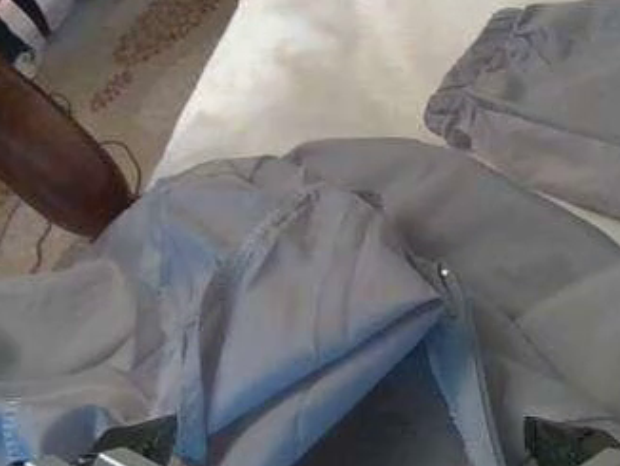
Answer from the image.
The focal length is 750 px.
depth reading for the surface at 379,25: 56.6cm
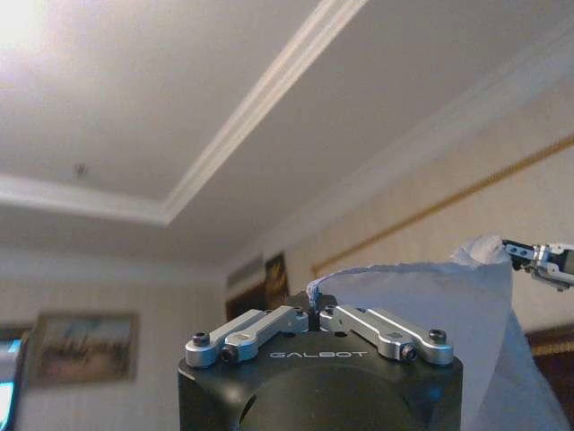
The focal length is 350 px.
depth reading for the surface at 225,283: 375.3cm
